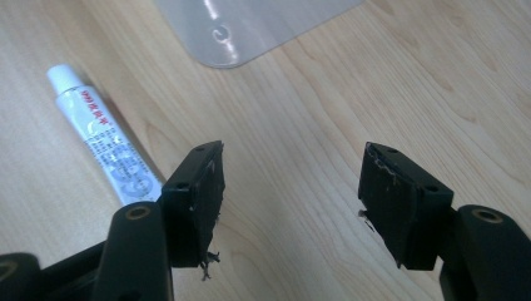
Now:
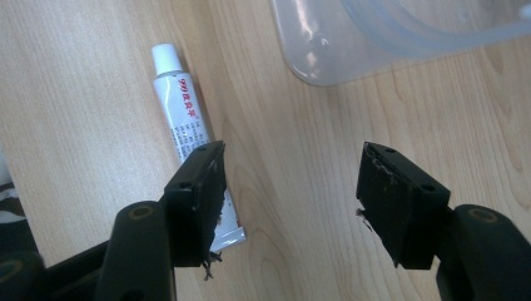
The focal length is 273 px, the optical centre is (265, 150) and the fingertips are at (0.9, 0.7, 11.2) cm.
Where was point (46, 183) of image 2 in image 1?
out of view
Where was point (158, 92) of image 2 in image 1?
[62, 108]
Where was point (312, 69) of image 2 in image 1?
[220, 55]
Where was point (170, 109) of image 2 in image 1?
[79, 122]
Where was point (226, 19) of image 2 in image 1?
[121, 35]
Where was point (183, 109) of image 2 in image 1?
[93, 119]
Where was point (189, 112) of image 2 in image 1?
[101, 120]
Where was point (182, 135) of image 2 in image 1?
[98, 144]
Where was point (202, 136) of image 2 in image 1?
[121, 140]
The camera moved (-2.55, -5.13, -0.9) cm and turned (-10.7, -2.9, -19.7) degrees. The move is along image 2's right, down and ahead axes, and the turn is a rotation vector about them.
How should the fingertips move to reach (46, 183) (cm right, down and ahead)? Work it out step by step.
Match in image 1: out of view, so can't triangulate
Depth ≈ 16.0 cm
Right of the camera = (x - centre x) * depth / focal length = (46 - 265) * 16.0 / 273 = -12.8 cm
Down from the camera = (y - centre y) * depth / focal length = (183 - 150) * 16.0 / 273 = 1.9 cm
From the fingertips = (right, down, depth) - fingertips = (-12.8, 1.9, 16.0) - (0.9, 0.7, 11.2) = (-13.7, 1.2, 4.8) cm
Would the fingertips close on that exact spot? no
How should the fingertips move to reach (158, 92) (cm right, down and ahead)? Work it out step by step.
Match in image 1: (62, 108)
Lens distortion: small
Corrected for the turn = (62, 108) rotated by (10.7, 2.9, 19.7) degrees = (105, -11)
Shift in y = -11 - 92 = -103 px
Pixels from centre = -11 - 150 = -161 px
Depth = (focal length * move down - pixels from centre * move ahead) / shift = (273 * (-5.13) - (-161) * (-0.9)) / (-103) = (-1400.49 - 144.9) / (-103) = -1545.39 / (-103) = 15.0 cm
Right of the camera = (x - centre x) * depth / focal length = (158 - 265) * 15.0 / 273 = -5.9 cm
Down from the camera = (y - centre y) * depth / focal length = (92 - 150) * 15.0 / 273 = -3.2 cm
From the fingertips = (right, down, depth) - fingertips = (-5.9, -3.2, 15.0) - (0.9, 0.7, 11.2) = (-6.8, -3.9, 3.8) cm
Would the fingertips close on that exact spot? no
